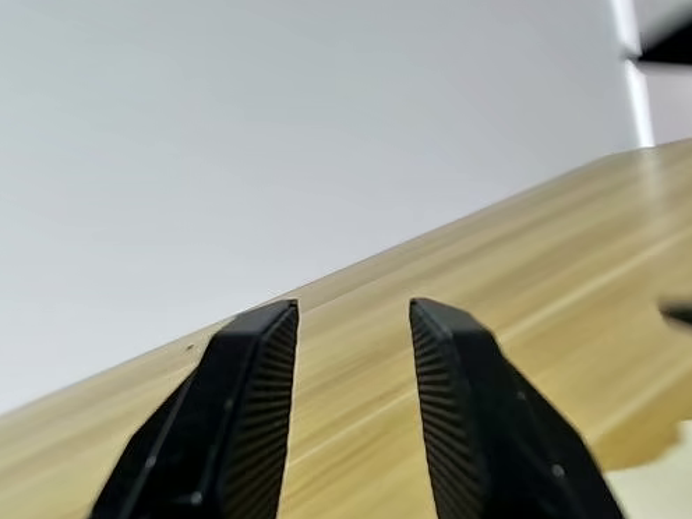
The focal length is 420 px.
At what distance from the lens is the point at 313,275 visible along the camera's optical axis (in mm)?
670

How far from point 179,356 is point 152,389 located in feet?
0.24

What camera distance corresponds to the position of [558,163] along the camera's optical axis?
88.4cm

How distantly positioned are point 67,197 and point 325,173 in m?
0.35

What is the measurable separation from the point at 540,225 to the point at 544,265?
0.542 feet

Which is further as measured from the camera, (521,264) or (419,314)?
(521,264)

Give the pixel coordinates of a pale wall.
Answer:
(239, 66)

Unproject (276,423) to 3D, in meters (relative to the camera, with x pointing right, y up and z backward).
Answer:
(-0.012, -0.029, -0.074)

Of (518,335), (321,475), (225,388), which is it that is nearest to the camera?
(225,388)

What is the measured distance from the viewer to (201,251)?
0.59 m

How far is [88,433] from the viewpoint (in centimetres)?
40.7

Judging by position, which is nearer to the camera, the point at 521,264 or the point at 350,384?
the point at 350,384

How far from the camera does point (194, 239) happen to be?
1.934ft

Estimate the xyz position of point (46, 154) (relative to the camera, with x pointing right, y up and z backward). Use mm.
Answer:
(-367, 129, -515)

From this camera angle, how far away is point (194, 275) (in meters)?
0.59

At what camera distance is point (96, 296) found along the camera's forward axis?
548mm

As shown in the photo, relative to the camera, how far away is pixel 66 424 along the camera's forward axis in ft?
1.47

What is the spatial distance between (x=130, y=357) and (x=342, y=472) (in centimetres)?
44.3
